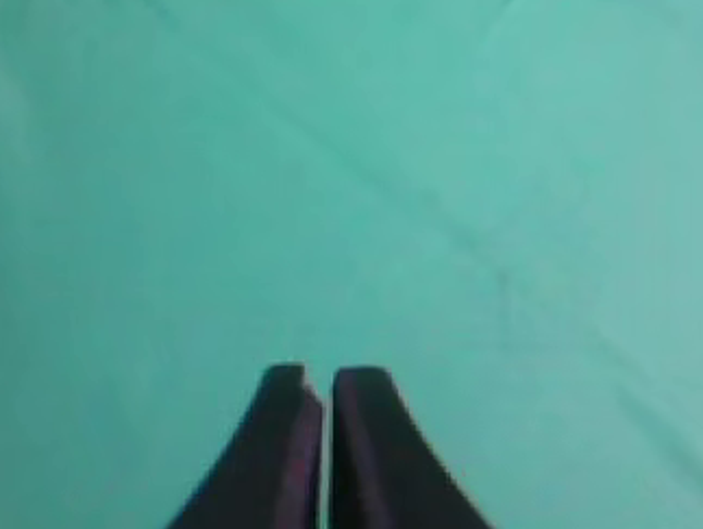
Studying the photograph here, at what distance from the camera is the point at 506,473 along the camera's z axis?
0.451 m

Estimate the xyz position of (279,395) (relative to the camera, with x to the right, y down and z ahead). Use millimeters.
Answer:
(-7, 12, 105)

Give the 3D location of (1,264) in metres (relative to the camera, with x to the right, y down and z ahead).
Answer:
(-0.160, 0.000, 0.489)

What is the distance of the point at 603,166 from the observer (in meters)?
0.483

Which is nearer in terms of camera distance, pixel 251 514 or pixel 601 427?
pixel 251 514

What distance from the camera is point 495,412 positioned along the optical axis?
457 millimetres

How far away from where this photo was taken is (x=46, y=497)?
0.461 metres

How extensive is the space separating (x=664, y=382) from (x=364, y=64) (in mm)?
195

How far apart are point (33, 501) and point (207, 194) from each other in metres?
0.149

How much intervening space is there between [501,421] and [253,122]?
0.175 meters

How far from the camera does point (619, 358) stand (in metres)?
0.460

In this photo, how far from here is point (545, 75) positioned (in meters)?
0.496

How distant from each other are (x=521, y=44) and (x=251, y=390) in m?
0.203

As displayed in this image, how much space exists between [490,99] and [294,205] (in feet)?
0.343

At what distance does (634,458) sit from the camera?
44.9cm

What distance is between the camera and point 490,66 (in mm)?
499

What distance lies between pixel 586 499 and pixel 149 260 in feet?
0.693

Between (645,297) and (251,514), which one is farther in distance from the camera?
(645,297)

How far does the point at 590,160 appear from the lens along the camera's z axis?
19.06 inches

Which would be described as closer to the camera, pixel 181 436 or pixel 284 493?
pixel 284 493

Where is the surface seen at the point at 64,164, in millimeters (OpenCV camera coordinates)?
(-136, -47, 500)
